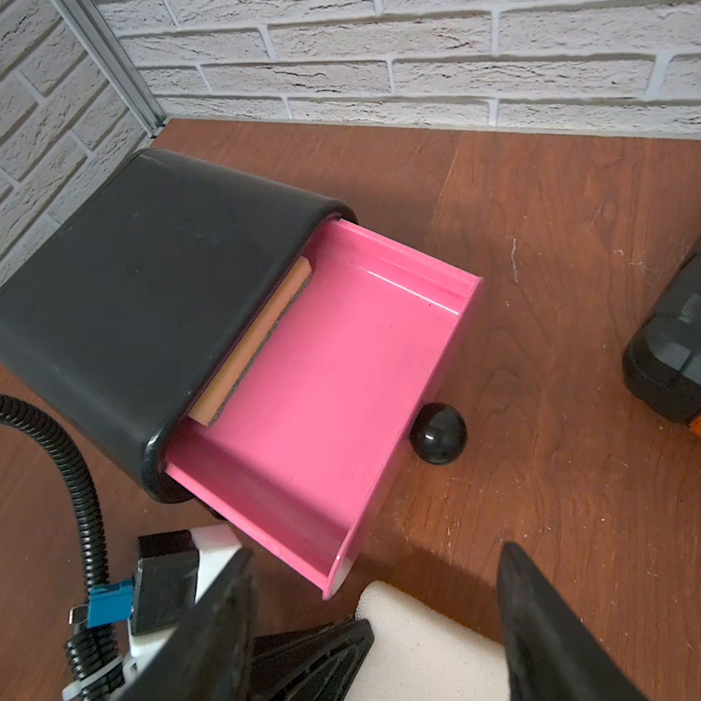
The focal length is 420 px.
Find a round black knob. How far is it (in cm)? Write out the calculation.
Pixel: (440, 427)
Edge pixels: (427, 461), (451, 407)
Size in pixels = √((451 − 427)² + (461 − 407)²) = 59 px
Real size ≈ 3.3 cm
Distance from the camera = focal length × real size ÷ size in pixels = 420 × 3.3 ÷ 59 = 23.5 cm
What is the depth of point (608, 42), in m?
0.418
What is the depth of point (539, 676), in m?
0.075
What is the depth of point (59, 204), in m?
0.655
